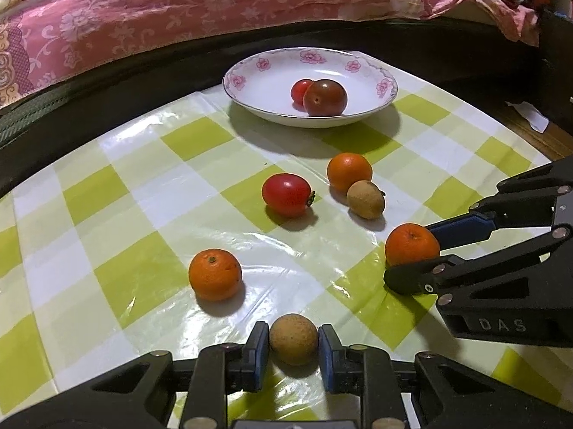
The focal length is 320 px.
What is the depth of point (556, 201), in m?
0.11
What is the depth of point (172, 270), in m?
0.19
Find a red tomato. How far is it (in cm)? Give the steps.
Position in the image: (288, 195)
Opposite edges: (263, 182), (309, 205)
Size in the image = √((309 - 263)² + (205 - 182)²) = 51 px
Real size ≈ 3.5 cm
Distance = focal length × real size / size in the image = 320 × 3.5 / 51 = 22.0 cm
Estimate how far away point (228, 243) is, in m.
0.21
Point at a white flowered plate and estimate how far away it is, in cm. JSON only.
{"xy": [247, 87], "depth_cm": 31.6}
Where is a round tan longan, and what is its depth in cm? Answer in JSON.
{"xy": [293, 343], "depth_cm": 14.0}
